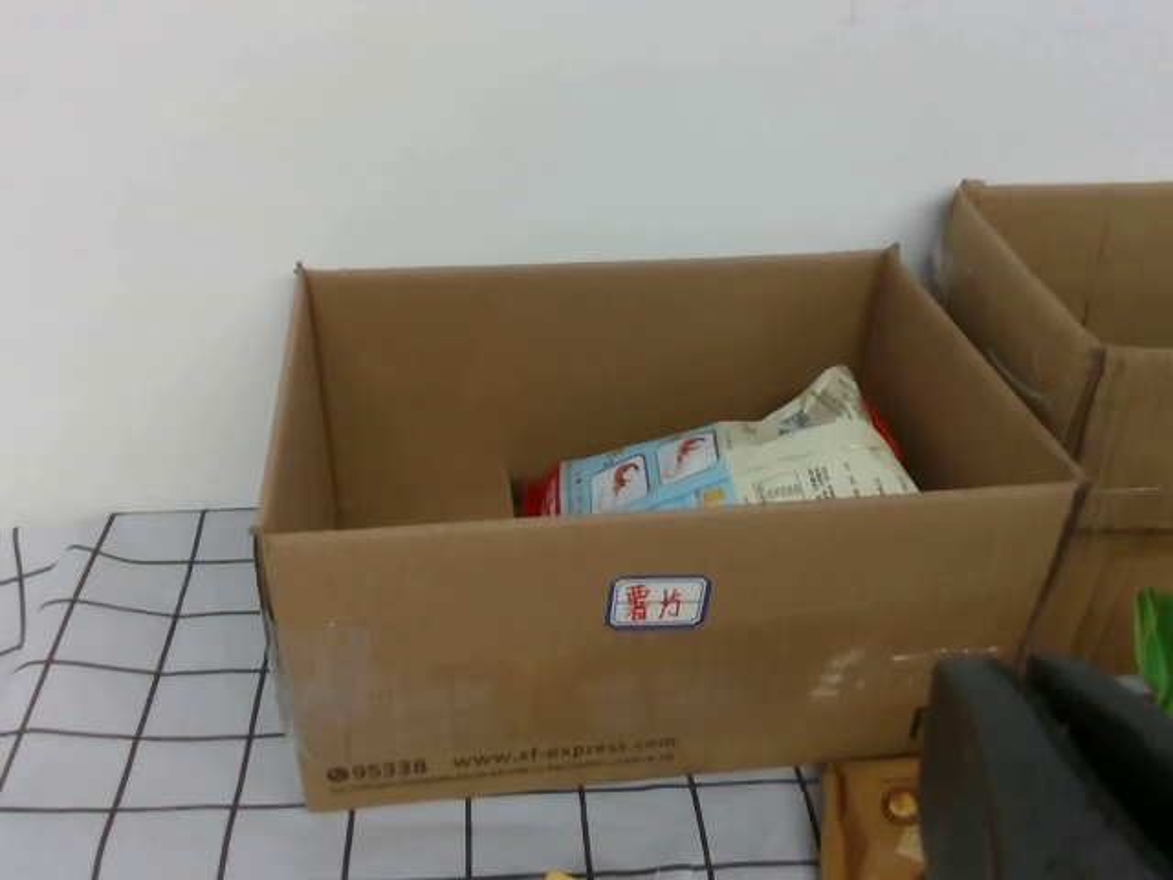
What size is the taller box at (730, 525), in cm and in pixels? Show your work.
Actual size ≈ 29.9 cm
Edges: (259, 541), (1067, 515)
Size in pixels = sqrt((1067 - 259)^2 + (541 - 515)^2) = 808 px
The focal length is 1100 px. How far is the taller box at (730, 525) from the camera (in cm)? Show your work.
Distance = focal length * actual size / size in pixels = 1100 * 29.9 / 808 = 40.7 cm
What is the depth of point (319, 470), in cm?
53.6
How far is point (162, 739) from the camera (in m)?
0.496
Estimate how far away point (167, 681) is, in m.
0.526
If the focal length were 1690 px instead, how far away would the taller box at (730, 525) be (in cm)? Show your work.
Distance = focal length * actual size / size in pixels = 1690 * 29.9 / 808 = 62.5 cm
